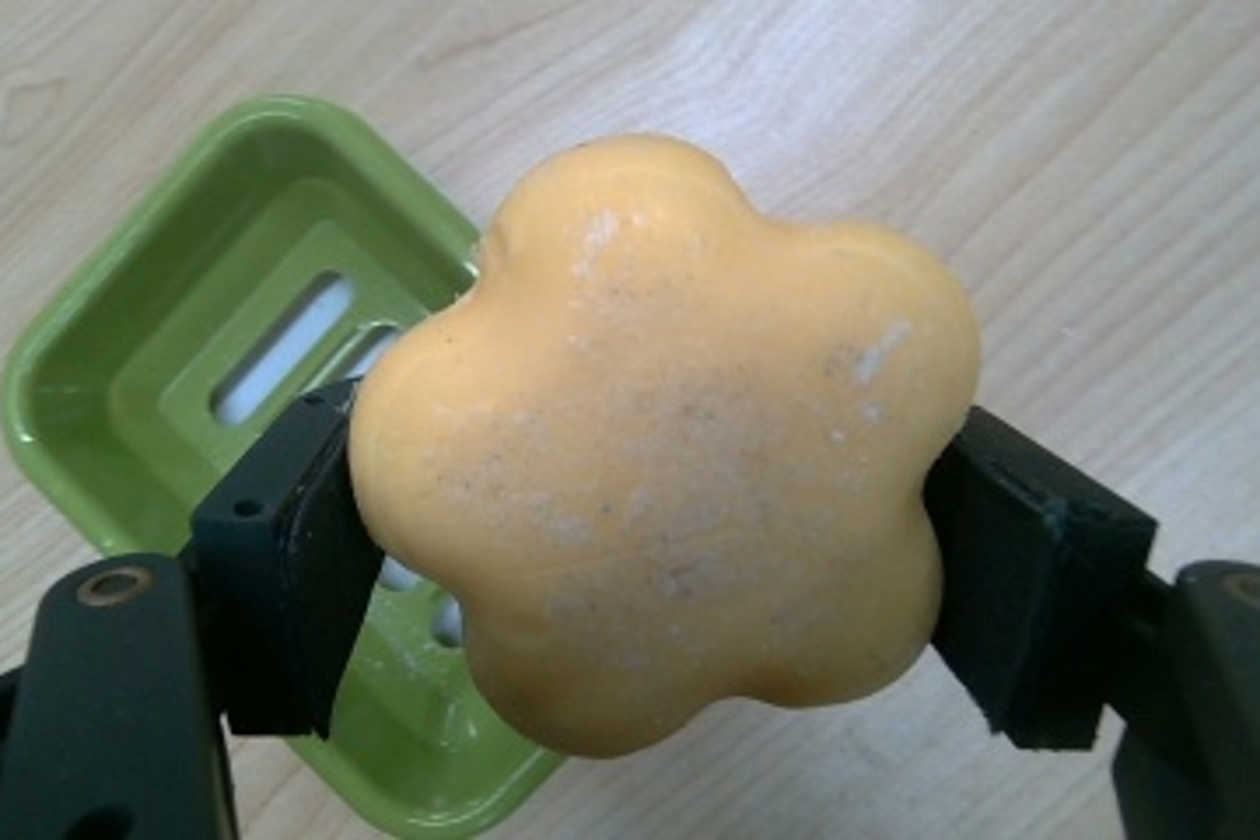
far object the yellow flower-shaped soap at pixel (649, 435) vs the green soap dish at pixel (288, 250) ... green soap dish
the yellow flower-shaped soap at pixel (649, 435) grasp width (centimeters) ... 6.2
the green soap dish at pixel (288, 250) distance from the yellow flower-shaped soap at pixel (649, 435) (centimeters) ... 12.1
